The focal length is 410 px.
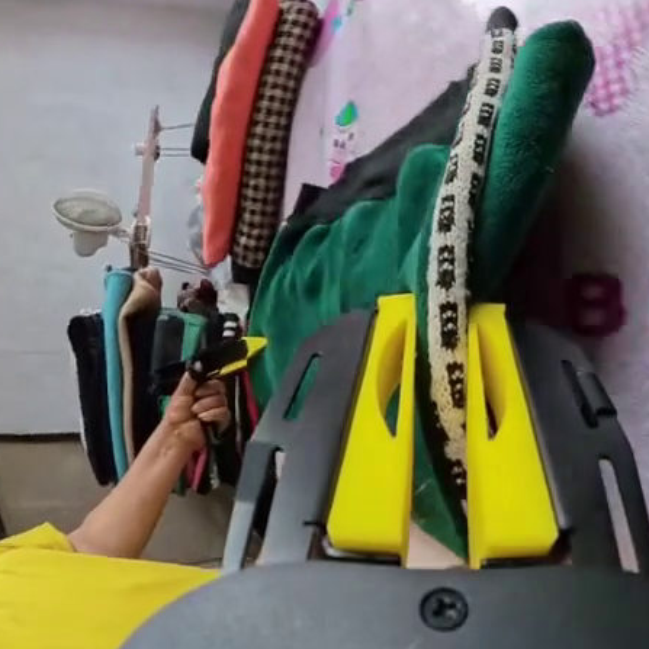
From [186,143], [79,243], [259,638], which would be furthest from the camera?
[186,143]

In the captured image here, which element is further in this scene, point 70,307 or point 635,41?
point 70,307

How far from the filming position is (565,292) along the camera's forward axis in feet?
0.732

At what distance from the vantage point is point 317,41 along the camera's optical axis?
709 mm

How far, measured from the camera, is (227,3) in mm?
2055

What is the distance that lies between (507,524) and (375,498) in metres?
0.023

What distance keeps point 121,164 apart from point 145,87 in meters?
0.479

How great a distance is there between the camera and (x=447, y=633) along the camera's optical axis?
4.2 centimetres

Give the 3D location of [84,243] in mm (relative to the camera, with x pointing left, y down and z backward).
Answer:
(843, -256, -1311)

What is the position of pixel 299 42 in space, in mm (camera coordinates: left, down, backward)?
(78, -548, -701)

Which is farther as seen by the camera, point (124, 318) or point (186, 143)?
point (186, 143)

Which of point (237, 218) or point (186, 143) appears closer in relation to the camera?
point (237, 218)

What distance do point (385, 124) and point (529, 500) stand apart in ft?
1.515

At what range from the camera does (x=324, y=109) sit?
0.634 m

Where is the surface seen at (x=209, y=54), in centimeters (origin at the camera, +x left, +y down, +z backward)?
(80.2, -161.3, -219.3)

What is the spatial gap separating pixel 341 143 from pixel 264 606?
59.2 centimetres

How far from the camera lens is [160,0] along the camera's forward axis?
198.1 centimetres

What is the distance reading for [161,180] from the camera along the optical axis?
2070 mm

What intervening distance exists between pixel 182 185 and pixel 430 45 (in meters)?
2.002

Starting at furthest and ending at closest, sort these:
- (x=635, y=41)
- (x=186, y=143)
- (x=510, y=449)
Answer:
(x=186, y=143) > (x=635, y=41) > (x=510, y=449)

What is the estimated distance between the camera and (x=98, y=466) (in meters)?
0.857

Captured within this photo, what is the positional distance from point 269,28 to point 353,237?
581 mm

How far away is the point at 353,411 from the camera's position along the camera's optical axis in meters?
0.083
